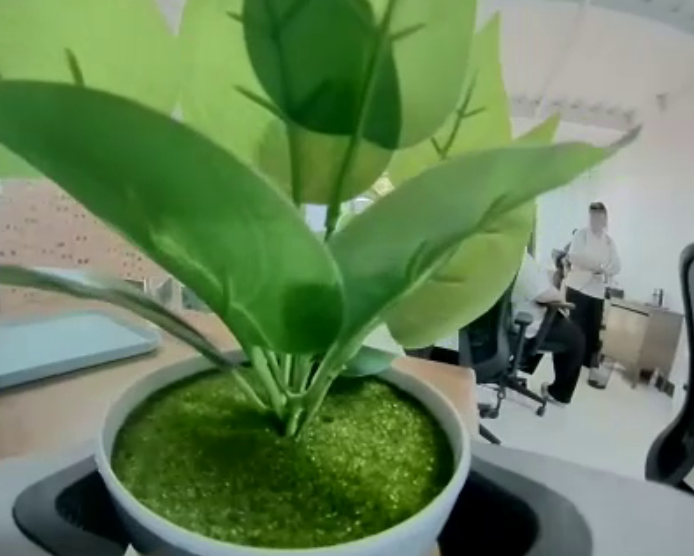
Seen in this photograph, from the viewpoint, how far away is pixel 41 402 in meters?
0.120

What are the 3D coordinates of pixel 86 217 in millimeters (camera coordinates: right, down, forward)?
(-2638, -736, 1935)

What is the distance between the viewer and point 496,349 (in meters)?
1.058

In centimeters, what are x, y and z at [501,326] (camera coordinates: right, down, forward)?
(64.6, 18.4, 106.4)

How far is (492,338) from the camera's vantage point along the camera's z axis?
1.075 metres

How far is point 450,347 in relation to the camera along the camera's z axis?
1118 millimetres

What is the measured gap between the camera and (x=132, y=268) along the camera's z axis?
2.490 meters

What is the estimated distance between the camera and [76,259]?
184.4 centimetres

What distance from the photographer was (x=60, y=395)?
0.141 metres

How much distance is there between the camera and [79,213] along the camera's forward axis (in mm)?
1860

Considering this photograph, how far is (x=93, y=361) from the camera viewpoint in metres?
0.204
